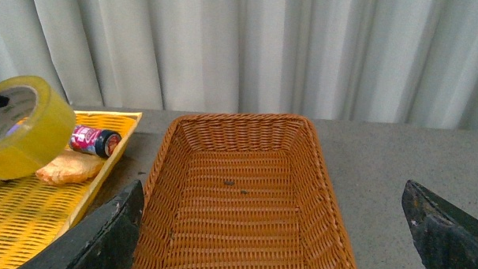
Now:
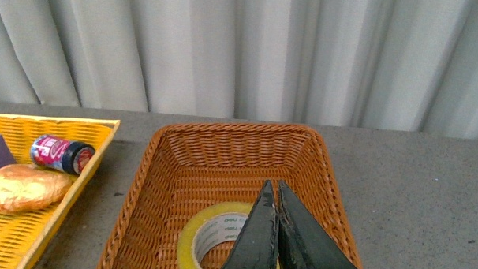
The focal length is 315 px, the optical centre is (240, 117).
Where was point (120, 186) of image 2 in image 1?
[142, 167]
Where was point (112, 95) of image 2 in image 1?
[132, 95]
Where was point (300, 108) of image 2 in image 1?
[296, 104]
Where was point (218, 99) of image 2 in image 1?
[224, 96]
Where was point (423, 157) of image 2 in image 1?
[403, 143]
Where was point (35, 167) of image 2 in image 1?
[73, 151]
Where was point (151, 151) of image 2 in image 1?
[170, 135]
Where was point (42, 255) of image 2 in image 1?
[83, 217]
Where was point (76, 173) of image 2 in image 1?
[107, 156]
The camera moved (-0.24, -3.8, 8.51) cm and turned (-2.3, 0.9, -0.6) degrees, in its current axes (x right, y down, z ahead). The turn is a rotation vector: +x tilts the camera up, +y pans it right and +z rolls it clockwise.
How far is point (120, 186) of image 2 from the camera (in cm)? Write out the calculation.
Same point in image 1: (142, 167)
Lens distortion: small
With the camera's turn undone = (142, 167) rotated by (2.3, -0.9, 0.6) degrees = (137, 153)
Parallax in y = 153 - 186 = -33 px
Pixels from centre = 153 - 117 = 36 px
Depth = (focal length × move down - pixels from centre × move ahead) / parallax = (315 × (-3.8) - 36 × 8.51) / (-33) = (-1197 - 306.36) / (-33) = -1503.36 / (-33) = 45.6 cm
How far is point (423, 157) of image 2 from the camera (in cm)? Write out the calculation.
Same point in image 1: (403, 143)
Lens distortion: small
With the camera's turn undone = (403, 143) rotated by (2.3, -0.9, 0.6) degrees = (396, 132)
Parallax in x = 396 - 423 = -27 px
Pixels from centre = 396 - 240 = 156 px
Depth = (focal length × move right - pixels from centre × move ahead) / parallax = (315 × (-0.24) - 156 × 8.51) / (-27) = (-75.6 - 1327.56) / (-27) = -1403.16 / (-27) = 52.0 cm
